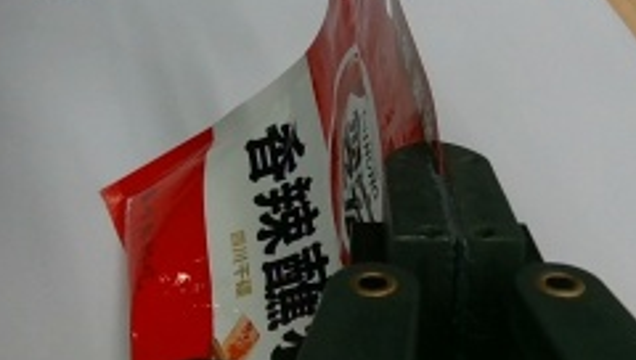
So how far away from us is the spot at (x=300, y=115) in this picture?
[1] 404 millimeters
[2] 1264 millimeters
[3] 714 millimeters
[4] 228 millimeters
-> 4
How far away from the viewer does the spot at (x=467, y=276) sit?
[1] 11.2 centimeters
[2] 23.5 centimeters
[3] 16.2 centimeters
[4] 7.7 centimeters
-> 4
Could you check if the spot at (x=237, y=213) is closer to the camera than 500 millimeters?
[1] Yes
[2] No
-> 1
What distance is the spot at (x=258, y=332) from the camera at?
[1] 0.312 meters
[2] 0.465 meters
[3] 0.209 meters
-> 3
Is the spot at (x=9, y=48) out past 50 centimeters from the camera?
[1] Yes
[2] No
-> 2
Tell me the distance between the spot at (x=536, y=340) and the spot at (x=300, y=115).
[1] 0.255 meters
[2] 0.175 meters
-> 2
